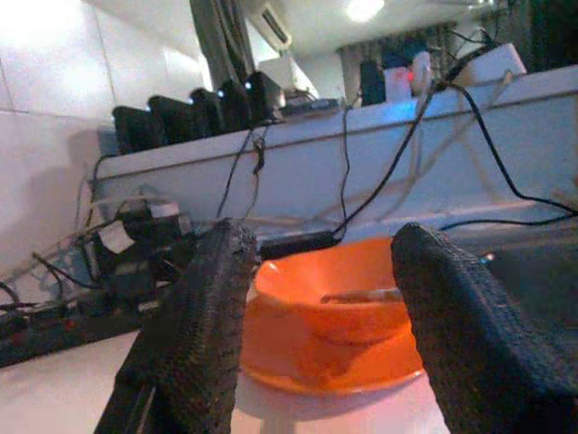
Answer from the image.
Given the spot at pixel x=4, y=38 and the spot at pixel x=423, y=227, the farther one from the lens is the spot at pixel x=4, y=38.
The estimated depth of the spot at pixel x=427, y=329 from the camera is 8.0 cm.
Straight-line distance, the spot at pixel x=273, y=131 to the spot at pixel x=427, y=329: 59.0 cm.
